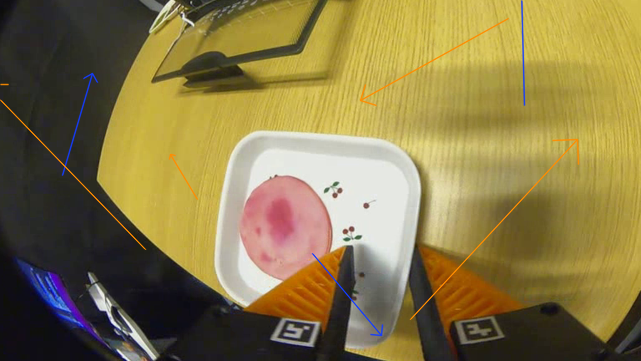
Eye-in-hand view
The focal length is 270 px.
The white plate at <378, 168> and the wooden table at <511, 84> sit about 11.0 cm from each other.
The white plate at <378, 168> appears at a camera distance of 17.8 cm.
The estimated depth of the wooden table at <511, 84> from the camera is 13.2 cm.
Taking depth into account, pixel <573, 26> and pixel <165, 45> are 65.9 cm apart.
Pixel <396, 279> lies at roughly 16.2 cm from the camera.
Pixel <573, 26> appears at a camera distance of 9.8 cm.
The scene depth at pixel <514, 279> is 13.0 cm.
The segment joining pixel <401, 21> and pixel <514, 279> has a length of 23.3 cm.
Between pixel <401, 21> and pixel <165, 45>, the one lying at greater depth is pixel <165, 45>.
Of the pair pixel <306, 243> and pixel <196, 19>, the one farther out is pixel <196, 19>.
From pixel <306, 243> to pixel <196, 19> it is 36.0 cm.
